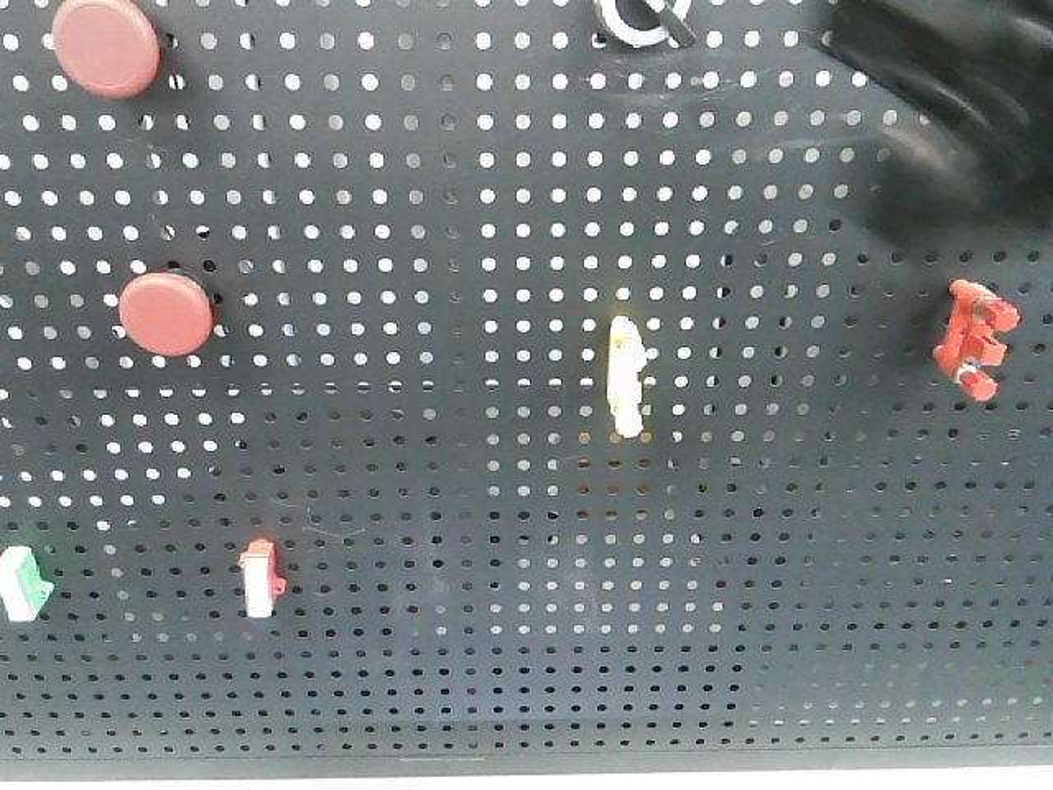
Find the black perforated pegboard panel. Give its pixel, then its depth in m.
(387, 385), 0.400 m
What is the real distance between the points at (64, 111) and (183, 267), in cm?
7.7
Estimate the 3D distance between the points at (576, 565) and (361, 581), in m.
0.121
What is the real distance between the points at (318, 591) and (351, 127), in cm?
25.4
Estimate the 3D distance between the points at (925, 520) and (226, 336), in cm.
37.9
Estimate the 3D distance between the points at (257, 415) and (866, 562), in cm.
33.9
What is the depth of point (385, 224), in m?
0.363
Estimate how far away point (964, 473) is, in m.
0.431
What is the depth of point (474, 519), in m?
0.437
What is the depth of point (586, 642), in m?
0.474
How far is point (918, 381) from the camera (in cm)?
40.8
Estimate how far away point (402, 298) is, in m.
0.379
